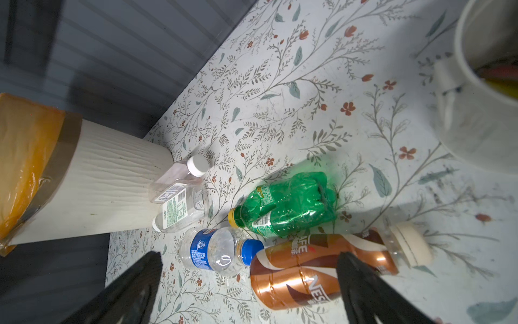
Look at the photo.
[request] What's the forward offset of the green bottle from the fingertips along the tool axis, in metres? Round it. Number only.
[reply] 0.10
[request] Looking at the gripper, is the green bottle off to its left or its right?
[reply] right
